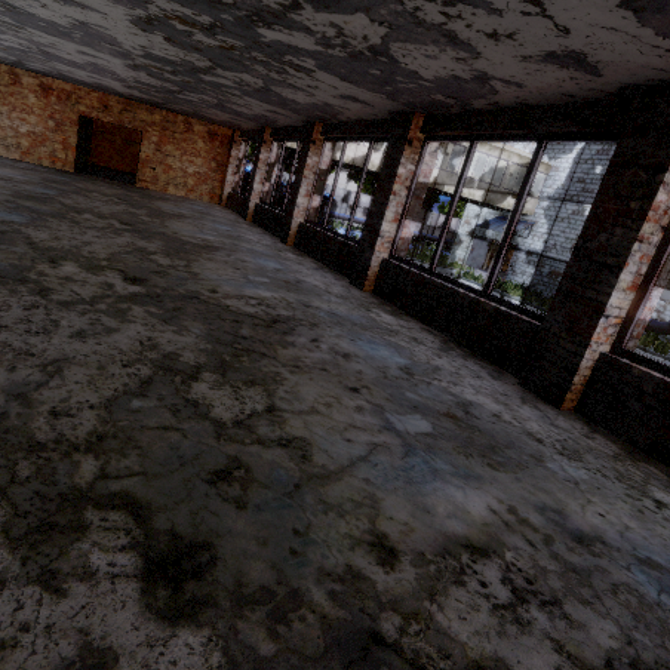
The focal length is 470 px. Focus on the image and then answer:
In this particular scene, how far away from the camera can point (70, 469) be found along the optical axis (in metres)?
2.20

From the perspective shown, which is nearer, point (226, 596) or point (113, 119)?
point (226, 596)

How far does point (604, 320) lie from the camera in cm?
504

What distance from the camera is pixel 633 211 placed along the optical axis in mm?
4851

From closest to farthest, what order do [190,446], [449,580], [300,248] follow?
1. [449,580]
2. [190,446]
3. [300,248]

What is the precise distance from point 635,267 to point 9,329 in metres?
5.63

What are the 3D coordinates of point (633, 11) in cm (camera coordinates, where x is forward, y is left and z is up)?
(347, -203, 223)

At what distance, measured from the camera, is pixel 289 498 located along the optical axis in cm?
250

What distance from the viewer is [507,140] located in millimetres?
6763

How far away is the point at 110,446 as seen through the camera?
8.04ft

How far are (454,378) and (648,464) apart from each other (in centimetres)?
180

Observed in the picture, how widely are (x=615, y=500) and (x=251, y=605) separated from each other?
9.59ft

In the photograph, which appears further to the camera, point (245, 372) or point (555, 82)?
point (555, 82)

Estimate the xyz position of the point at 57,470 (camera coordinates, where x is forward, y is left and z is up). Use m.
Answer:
(2.16, 1.34, -0.65)

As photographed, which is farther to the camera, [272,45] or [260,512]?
[272,45]

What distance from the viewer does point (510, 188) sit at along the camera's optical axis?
32585mm

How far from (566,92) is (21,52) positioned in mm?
13872

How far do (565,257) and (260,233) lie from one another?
831 inches

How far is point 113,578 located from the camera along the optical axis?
5.66 feet

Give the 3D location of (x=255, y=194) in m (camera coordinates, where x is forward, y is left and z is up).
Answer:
(16.40, 2.85, 4.93)

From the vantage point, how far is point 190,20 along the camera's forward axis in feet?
19.1

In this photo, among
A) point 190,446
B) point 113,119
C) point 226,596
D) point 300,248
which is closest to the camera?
point 226,596

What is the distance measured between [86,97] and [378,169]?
1431 centimetres
